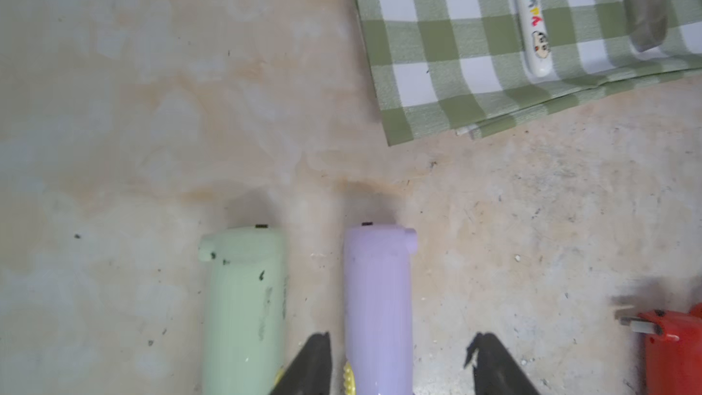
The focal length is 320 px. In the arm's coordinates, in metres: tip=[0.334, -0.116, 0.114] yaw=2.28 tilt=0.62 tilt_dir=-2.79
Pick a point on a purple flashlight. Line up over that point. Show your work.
Purple flashlight: pixel (377, 304)
Spot straight below the gripper: (360, 282)
Gap right in the image ≈ 0.009 m
Gap up in the image ≈ -0.010 m
Image right, in the arm's axes = (cos(yaw), sin(yaw)) = (cos(2.28), sin(2.28)) = (-0.651, 0.759)
Image up, in the arm's axes = (-sin(yaw), cos(yaw)) = (-0.759, -0.651)
Move = gap right × image right + gap up × image up = 0.009 × (-0.651, 0.759) + (-0.010) × (-0.759, -0.651) = (0.002, 0.013) m
Target = tip + move = (0.334, -0.116) + (0.002, 0.013) = (0.336, -0.103) m
Distance to move = √(0.002² + 0.013²) = 0.013 m
Lined up before moving (within 0.02 m)? 0.013 < 0.02, so yes
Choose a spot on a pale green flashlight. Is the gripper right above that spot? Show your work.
Pale green flashlight: pixel (242, 314)
Spot straight below the gripper: (360, 282)
Gap right in the image ≈ -0.055 m
Gap up in the image ≈ -0.010 m
Image right, in the arm's axes = (cos(yaw), sin(yaw)) = (cos(2.28), sin(2.28)) = (-0.651, 0.759)
Image up, in the arm's axes = (-sin(yaw), cos(yaw)) = (-0.759, -0.651)
Move = gap right × image right + gap up × image up = -0.055 × (-0.651, 0.759) + (-0.010) × (-0.759, -0.651) = (0.043, -0.035) m
Target = tip + move = (0.334, -0.116) + (0.043, -0.035) = (0.377, -0.151) m
Distance to move = √(0.043² + (-0.035)²) = 0.055 m
Lined up (within 0.02 m)? 0.055 ≥ 0.02, so no
